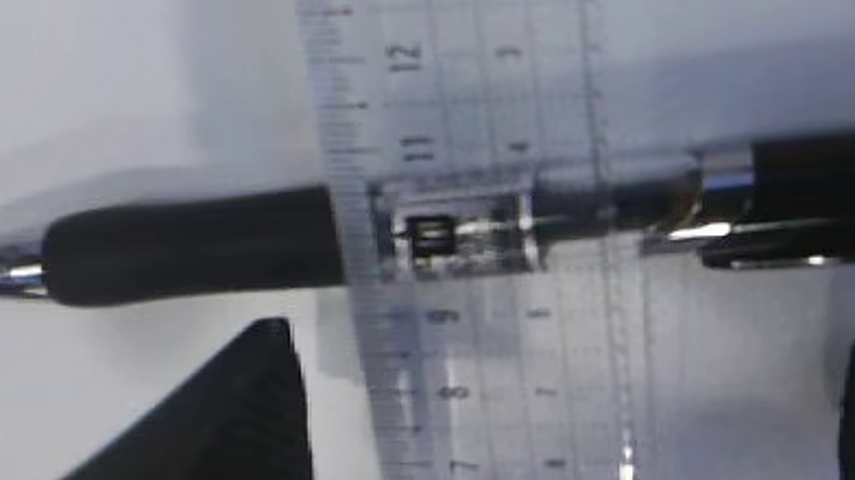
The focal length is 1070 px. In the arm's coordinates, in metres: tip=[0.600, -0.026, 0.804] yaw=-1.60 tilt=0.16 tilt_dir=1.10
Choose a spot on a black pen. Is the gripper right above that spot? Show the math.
Black pen: at (596, 210)
Going straight down, the gripper lands at: (568, 344)
Gap right in the picture: about 0.004 m
Gap up in the picture: about 0.017 m
Picture right, in the arm's axes = (cos(yaw), sin(yaw)) = (cos(-1.60), sin(-1.60)) = (-0.029, -1.000)
Picture up, in the arm's axes = (-sin(yaw), cos(yaw)) = (1.000, -0.029)
Move = gap right * picture right + gap up * picture up = 0.004 * (-0.029, -1.000) + 0.017 * (1.000, -0.029) = (0.017, -0.004) m
New position = tip + move = (0.600, -0.026) + (0.017, -0.004) = (0.617, -0.030) m
Length of the move = sqrt(0.017^2 + (-0.004)^2) = 0.017 m
Lined up (within 0.02 m)? 0.017 < 0.02, so yes
